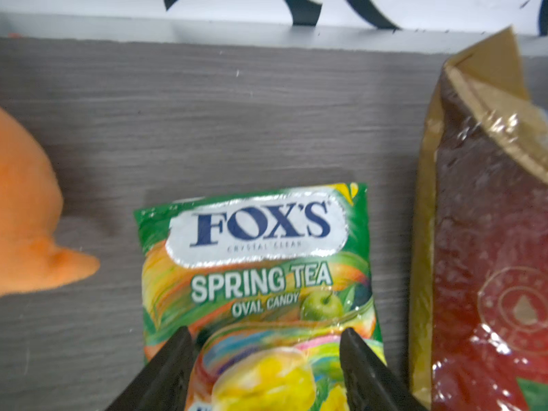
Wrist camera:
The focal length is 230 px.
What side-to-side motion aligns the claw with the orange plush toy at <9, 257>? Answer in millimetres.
Looks like 105 mm to the left.

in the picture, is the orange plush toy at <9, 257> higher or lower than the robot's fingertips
The orange plush toy at <9, 257> is higher in the picture.

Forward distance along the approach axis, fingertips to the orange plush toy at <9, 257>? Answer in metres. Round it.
Around 0.01 m to go.

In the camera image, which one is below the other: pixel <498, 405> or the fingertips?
Pixel <498, 405> appears below the fingertips in the camera image.

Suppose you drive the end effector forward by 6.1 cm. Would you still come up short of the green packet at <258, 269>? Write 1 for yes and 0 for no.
0

